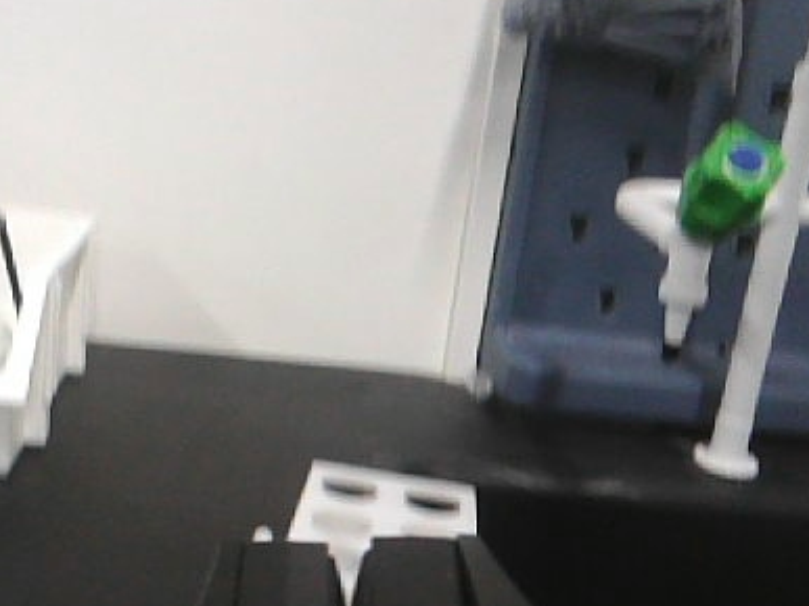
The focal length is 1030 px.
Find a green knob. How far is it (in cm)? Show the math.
Pixel: (734, 172)
Opposite edges: (694, 237), (758, 135)
Apparent size = sqrt((758 - 694)**2 + (237 - 135)**2) = 120 px
Physical size ~ 5.8 cm
Distance from the camera = focal length * physical size / apparent size = 1030 * 5.8 / 120 = 49.8 cm
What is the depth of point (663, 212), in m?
0.59
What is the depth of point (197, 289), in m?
0.86
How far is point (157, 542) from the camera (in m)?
0.55
